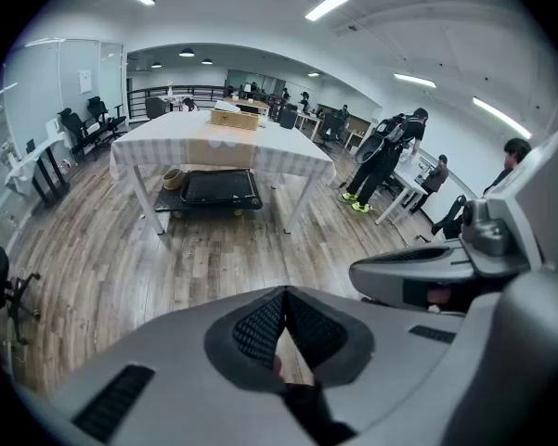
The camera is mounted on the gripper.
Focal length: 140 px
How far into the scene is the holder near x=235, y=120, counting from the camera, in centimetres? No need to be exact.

74 cm

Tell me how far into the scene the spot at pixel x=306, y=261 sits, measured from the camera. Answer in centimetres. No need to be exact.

116 cm

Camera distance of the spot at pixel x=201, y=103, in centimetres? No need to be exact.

322 cm

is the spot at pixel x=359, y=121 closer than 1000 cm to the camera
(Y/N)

Y

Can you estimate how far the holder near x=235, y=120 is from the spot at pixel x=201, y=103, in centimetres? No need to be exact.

449 cm

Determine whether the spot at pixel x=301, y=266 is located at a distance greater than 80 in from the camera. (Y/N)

N

